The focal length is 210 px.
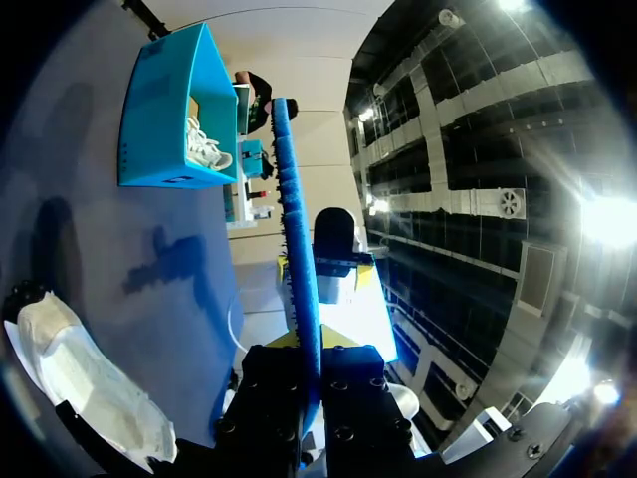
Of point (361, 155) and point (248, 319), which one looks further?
point (361, 155)

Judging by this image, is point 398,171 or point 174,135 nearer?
point 174,135

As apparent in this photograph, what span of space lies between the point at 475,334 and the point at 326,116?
4.605 meters

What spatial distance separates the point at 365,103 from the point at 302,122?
4.311m

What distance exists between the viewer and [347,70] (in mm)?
1787

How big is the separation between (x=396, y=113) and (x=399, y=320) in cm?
543.2

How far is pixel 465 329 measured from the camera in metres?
3.260

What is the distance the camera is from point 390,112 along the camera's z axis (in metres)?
4.355

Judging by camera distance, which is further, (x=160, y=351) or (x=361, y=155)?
(x=361, y=155)

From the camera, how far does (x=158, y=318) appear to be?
30.7 centimetres

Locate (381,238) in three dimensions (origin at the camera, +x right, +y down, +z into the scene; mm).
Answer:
(1860, -165, 5794)

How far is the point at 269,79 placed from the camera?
1776mm

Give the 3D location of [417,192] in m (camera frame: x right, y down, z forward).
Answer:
(2.293, -1.168, 4.283)

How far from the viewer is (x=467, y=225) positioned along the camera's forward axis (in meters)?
3.183

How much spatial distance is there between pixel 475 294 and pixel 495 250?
0.946 metres

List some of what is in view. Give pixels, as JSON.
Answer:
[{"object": "shoe", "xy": [84, 383]}, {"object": "insole", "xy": [297, 230]}]

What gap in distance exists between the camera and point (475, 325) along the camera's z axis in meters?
3.024

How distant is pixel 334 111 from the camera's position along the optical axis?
240.1 centimetres
